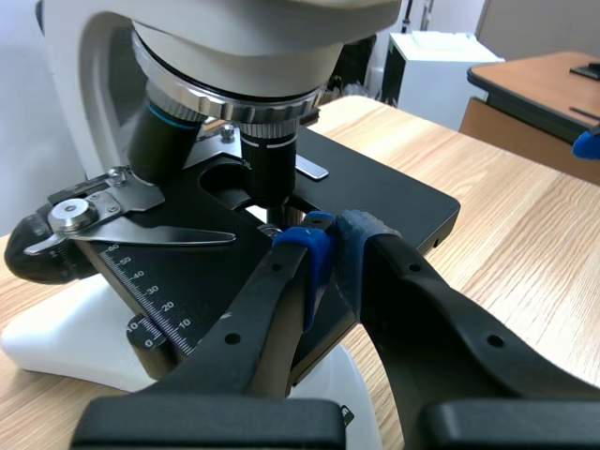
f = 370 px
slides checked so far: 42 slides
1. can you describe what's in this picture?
a dark gripper with blue fingertips is reaching in at the black stage of a white microscope on a wood-grain table.
2. How much further away from here is the spot at <352, 366> than the spot at <452, 299>?
~165 millimeters
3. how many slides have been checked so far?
42 slides
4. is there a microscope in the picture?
yes, there is
5. Range to the spot at <532, 89>?
~815 millimeters
6. Of the spot at <202, 435> and the objective lens at <273, 172>, which sits deeper in the scene?
the objective lens at <273, 172>
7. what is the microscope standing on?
a light wood-grain table
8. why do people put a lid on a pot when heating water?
it keeps the heat in so the water boils faster.
9. Please determine how far apart the spot at <452, 299> and the objective lens at <273, 172> are.
~92 millimeters
